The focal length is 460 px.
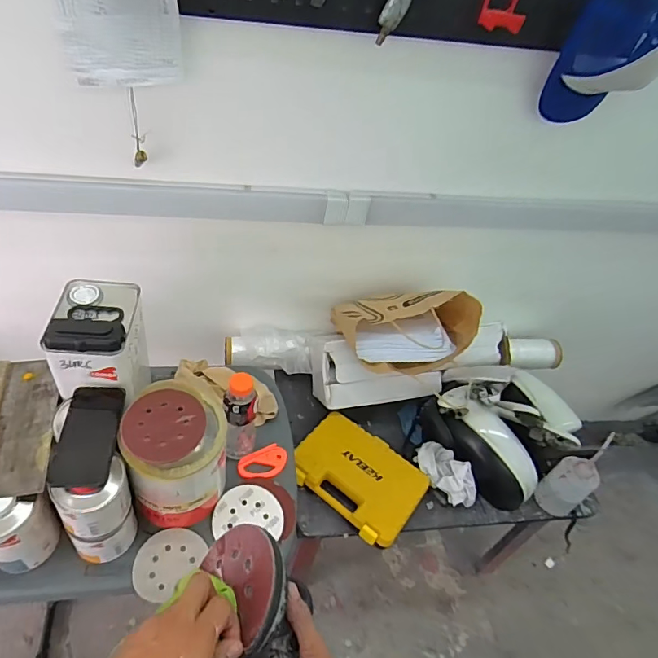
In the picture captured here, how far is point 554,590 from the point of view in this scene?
1.545 m

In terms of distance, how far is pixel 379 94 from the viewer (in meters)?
1.127

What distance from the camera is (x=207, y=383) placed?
959 mm

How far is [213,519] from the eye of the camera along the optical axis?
0.806 m

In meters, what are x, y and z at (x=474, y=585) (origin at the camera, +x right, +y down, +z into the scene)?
(0.435, 0.783, 1.485)

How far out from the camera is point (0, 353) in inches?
49.99

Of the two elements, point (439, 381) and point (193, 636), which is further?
point (439, 381)

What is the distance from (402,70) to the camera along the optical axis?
1062 millimetres

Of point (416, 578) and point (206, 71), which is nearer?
point (206, 71)

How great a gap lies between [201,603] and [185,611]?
0.017 meters

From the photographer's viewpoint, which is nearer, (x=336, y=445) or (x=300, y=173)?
(x=336, y=445)

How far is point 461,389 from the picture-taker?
107.3 centimetres

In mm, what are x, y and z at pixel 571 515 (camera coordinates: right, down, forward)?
(545, 426, 1127)

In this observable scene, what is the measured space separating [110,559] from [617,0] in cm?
120.1

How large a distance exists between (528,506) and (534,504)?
13 millimetres

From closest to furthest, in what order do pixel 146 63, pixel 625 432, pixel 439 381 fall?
pixel 146 63 < pixel 439 381 < pixel 625 432

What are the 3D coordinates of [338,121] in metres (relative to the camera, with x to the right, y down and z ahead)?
(0.019, -0.541, 1.207)

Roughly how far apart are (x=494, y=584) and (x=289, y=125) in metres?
1.485

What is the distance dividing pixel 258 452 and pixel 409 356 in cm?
39.9

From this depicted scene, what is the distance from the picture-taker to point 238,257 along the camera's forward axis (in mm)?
1217

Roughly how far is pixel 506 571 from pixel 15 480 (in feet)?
4.682

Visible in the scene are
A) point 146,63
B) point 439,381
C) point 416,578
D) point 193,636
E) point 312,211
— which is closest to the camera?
point 193,636

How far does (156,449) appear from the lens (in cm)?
64.4
